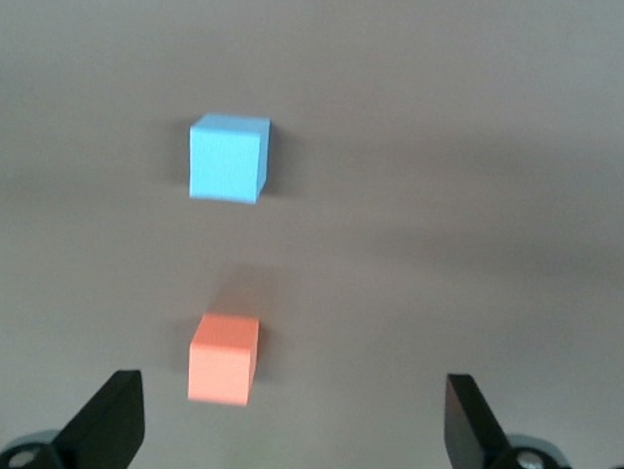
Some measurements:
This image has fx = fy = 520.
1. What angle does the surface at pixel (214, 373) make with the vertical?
87°
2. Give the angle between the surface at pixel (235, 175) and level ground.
3°
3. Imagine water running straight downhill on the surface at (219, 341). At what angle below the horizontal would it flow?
89°
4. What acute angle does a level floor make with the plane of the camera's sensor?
24°
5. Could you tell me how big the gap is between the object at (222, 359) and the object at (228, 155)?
15.4 centimeters
